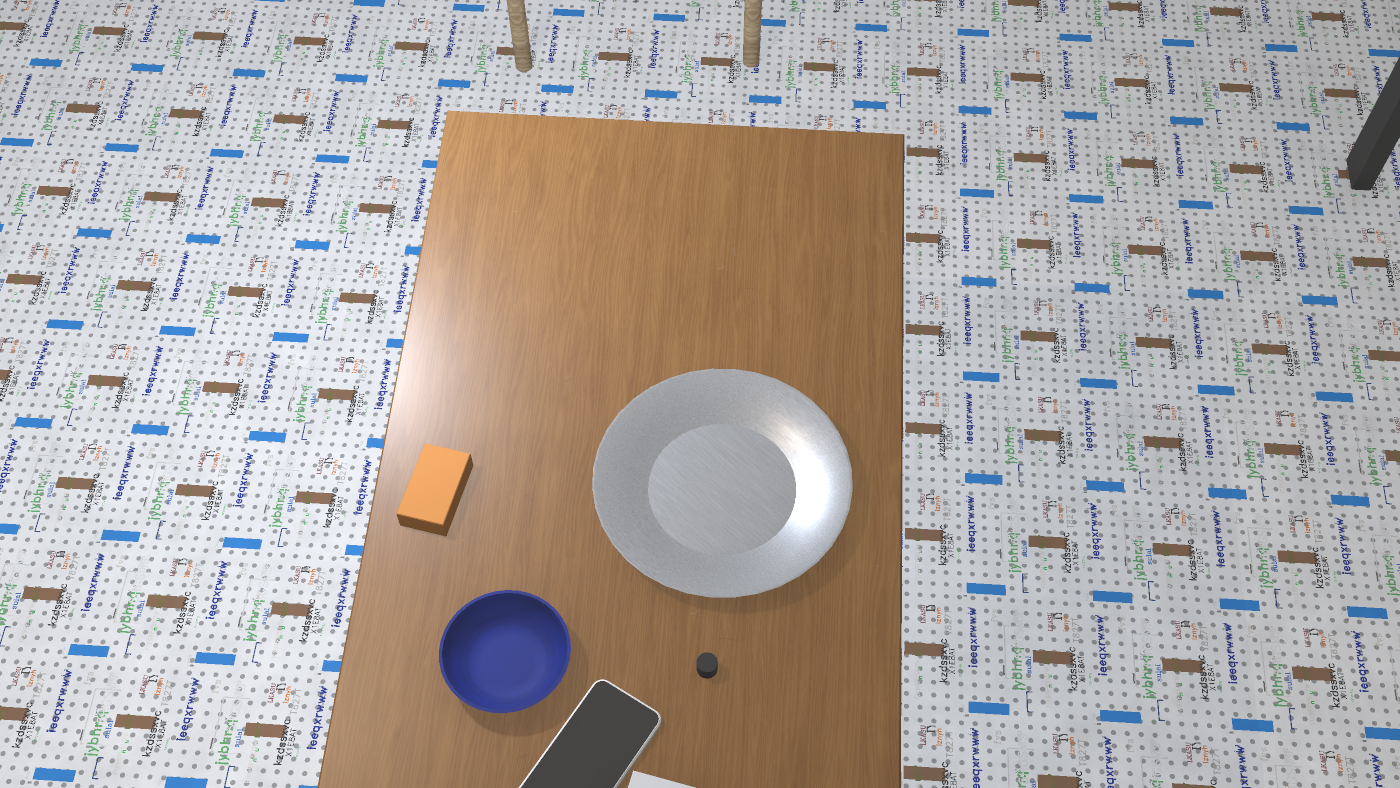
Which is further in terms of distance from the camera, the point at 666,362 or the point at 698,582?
the point at 666,362

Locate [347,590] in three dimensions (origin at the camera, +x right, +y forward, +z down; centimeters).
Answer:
(-48.4, 228.8, 27.0)

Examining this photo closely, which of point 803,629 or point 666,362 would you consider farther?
point 666,362

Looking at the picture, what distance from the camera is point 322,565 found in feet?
7.572

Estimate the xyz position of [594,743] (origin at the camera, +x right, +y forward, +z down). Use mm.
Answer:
(-94, 1488, 312)

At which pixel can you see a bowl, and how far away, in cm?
[504, 651], 153.9 cm

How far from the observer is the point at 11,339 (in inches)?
98.56

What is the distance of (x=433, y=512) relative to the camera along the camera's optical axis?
159.0 centimetres

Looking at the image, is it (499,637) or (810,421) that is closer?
(499,637)

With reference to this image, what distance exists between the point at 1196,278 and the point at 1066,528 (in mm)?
496

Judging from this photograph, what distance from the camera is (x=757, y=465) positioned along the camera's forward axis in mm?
1641

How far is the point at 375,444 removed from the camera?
2408mm

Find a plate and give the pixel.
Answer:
(722, 483)

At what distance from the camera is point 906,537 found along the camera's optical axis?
2330mm

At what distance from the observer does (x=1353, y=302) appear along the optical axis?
2537mm

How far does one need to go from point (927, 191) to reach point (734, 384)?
107.6 centimetres

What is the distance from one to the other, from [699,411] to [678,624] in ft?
0.746

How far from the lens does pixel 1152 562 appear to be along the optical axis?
230.9 cm

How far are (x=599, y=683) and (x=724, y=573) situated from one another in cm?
15.8
